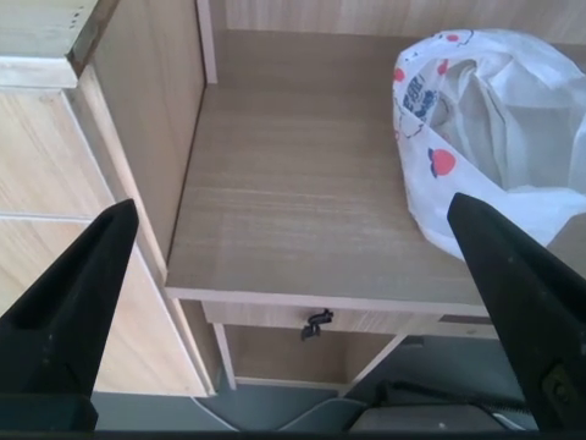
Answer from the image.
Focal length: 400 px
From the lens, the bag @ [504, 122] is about 584 mm away.
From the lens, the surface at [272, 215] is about 477 mm away.
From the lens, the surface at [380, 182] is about 521 mm away.
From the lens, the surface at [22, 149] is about 252 mm away.
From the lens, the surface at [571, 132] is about 532 mm away.
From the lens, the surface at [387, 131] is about 576 mm away.
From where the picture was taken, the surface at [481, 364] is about 1158 mm away.
